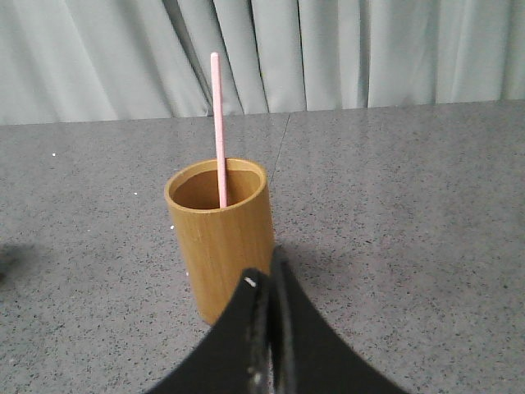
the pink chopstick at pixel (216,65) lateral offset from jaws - Left 0.042 m.
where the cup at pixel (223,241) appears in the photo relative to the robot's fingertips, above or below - Above.
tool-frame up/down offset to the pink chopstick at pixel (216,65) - Up 0.048 m.
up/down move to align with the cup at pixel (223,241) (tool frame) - Down 0.073 m.
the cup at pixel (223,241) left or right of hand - Left.
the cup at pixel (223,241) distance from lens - 0.301 m.
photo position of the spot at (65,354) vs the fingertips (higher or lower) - Lower.
